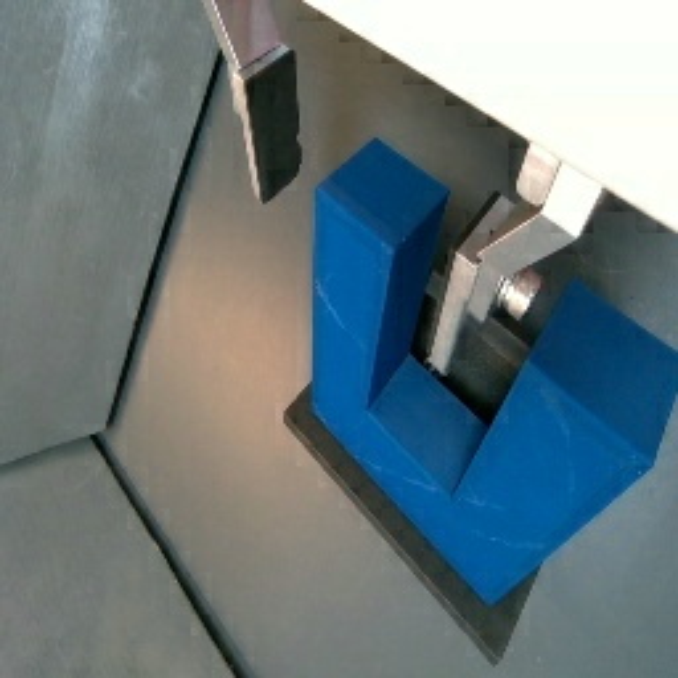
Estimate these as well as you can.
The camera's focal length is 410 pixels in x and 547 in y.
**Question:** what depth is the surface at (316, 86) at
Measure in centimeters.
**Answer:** 23 cm, roughly.

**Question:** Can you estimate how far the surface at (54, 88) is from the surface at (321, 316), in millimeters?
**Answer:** That's roughly 219 mm.

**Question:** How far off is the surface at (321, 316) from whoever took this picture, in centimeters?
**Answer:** Depth: 16 cm.

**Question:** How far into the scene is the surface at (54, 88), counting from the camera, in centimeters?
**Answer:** 25 cm from the camera.

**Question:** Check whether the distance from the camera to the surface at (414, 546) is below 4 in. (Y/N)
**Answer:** N.

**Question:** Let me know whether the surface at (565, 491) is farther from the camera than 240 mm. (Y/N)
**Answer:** N.

